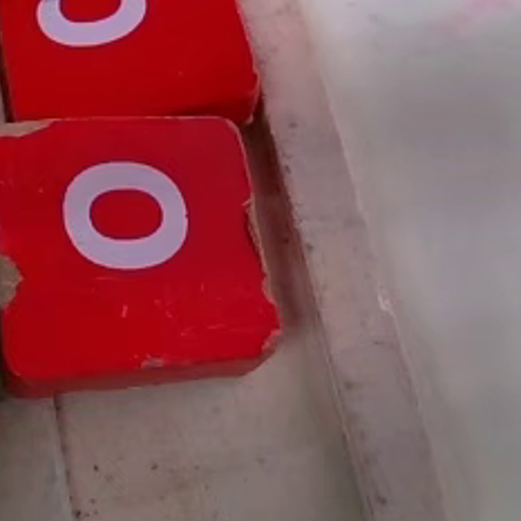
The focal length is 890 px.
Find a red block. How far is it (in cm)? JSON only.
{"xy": [133, 278], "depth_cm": 9.5}
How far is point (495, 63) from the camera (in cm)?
12.2
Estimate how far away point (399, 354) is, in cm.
10.2
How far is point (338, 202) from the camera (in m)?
0.109
